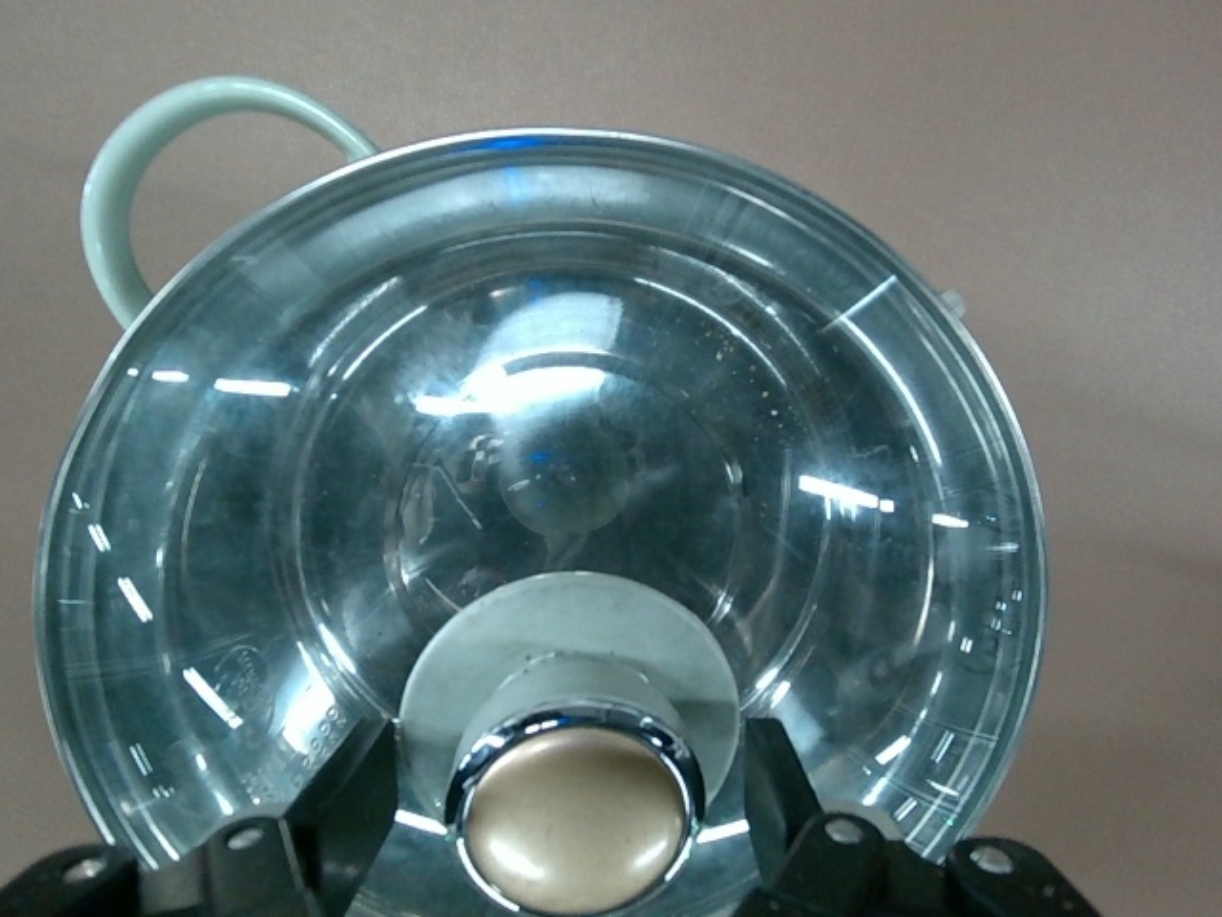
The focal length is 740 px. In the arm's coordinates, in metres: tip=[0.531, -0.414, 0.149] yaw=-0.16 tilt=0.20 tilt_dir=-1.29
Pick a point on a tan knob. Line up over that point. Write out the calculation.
Tan knob: at (575, 826)
Going straight down, the gripper lands at: (570, 747)
Gap right in the image: about 0.000 m
Gap up in the image: about 0.012 m, ignoring height (the point only appears below the landing spot because of the viewpoint)
Image right, in the arm's axes = (cos(yaw), sin(yaw)) = (cos(-0.16), sin(-0.16)) = (0.987, -0.159)
Image up, in the arm's axes = (-sin(yaw), cos(yaw)) = (0.159, 0.987)
Move = gap right * image right + gap up * image up = 0.000 * (0.987, -0.159) + 0.012 * (0.159, 0.987) = (0.002, 0.012) m
New position = tip + move = (0.531, -0.414) + (0.002, 0.012) = (0.533, -0.402) m
Length of the move = sqrt(0.002^2 + 0.012^2) = 0.012 m
Lined up before moving (within 0.02 m)? 0.012 < 0.02, so yes
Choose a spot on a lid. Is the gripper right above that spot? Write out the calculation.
Lid: at (489, 362)
Going straight down, the gripper lands at: (570, 747)
Gap right in the image: about -0.018 m
Gap up in the image: about 0.079 m
Image right, in the arm's axes = (cos(yaw), sin(yaw)) = (cos(-0.16), sin(-0.16)) = (0.987, -0.159)
Image up, in the arm's axes = (-sin(yaw), cos(yaw)) = (0.159, 0.987)
Move = gap right * image right + gap up * image up = -0.018 * (0.987, -0.159) + 0.079 * (0.159, 0.987) = (-0.005, 0.081) m
New position = tip + move = (0.531, -0.414) + (-0.005, 0.081) = (0.526, -0.333) m
Length of the move = sqrt((-0.005)^2 + 0.081^2) = 0.081 m
Lined up (within 0.02 m)? 0.081 >= 0.02, so no
